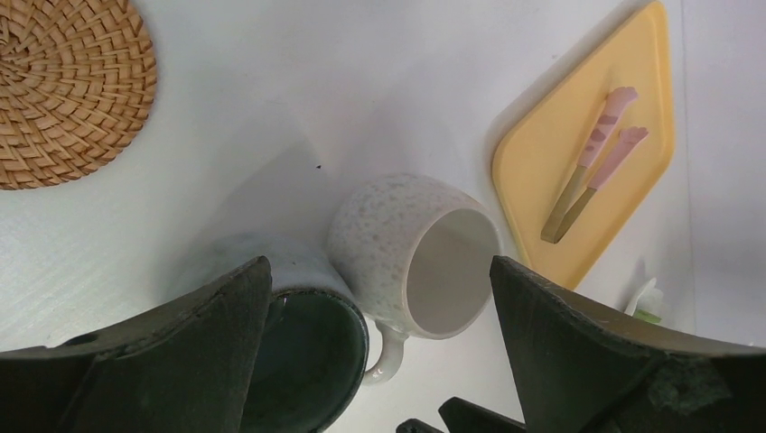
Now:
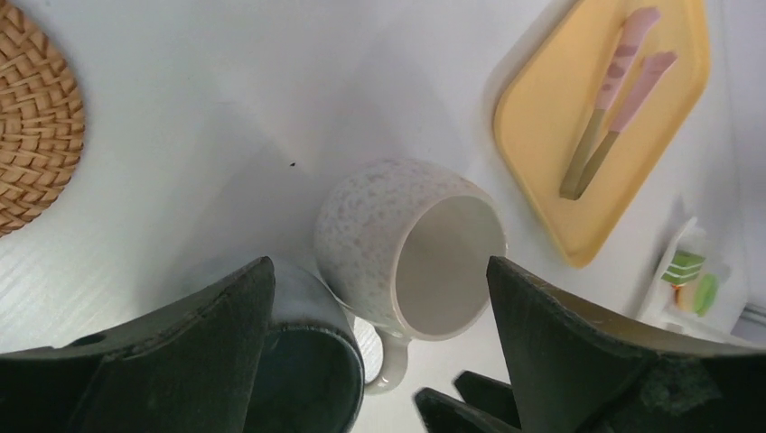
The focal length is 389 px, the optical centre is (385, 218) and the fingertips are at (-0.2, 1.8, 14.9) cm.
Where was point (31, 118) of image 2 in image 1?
[111, 84]
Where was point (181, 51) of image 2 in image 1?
[244, 51]
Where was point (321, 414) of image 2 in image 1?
[318, 392]
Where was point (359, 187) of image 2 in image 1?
[381, 191]
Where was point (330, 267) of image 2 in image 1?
[344, 260]
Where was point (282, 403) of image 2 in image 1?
[279, 382]
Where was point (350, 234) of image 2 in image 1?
[369, 231]
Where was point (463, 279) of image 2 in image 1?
[464, 283]
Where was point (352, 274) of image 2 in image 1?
[367, 266]
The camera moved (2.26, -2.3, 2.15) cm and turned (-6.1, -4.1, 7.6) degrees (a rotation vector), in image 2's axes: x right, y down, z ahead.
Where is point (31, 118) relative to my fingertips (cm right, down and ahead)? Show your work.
In image 1: (111, 84)
Lens distortion: small
Without the rotation = (111, 84) rotated by (6.1, 4.1, -7.6) degrees = (124, 80)
Shift in x = 124 − 31 = 93 px
Pixels from centre = 124 − 385 = -261 px
Depth = (focal length × move right − pixels from centre × move ahead) ÷ shift = (389 × 2.26 − (-261) × 2.15) ÷ 93 = (879.14 − (-561.15)) ÷ 93 = 1440.29 ÷ 93 = 15.5 cm
Right of the camera ≈ -14.3 cm
Down from the camera ≈ -4.0 cm
From the fingertips = (right, down, depth) − fingertips = (-14.3, -4.0, 15.5) − (-0.2, 1.8, 14.9) = (-14.1, -5.8, 0.6) cm
Between the fingers? no
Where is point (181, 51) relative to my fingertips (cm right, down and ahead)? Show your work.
In image 1: (244, 51)
Lens distortion: small
Without the rotation = (244, 51) rotated by (6.1, 4.1, -7.6) degrees = (245, 24)
Shift in x = 245 − 181 = 64 px
Pixels from centre = 245 − 385 = -140 px
Depth = (focal length × move right − pixels from centre × move ahead) ÷ shift = (389 × 2.26 − (-140) × 2.15) ÷ 64 = (879.14 − (-301)) ÷ 64 = 1180.14 ÷ 64 = 18.4 cm
Right of the camera = (x − centre x) × depth ÷ focal length = (181 − 385) × 18.4 ÷ 389 = -9.6 cm
Down from the camera = (y − centre y) × depth ÷ focal length = (51 − 218) × 18.4 ÷ 389 = -7.9 cm
From the fingertips = (right, down, depth) − fingertips = (-9.6, -7.9, 18.4) − (-0.2, 1.8, 14.9) = (-9.4, -9.7, 3.5) cm
Between the fingers? no
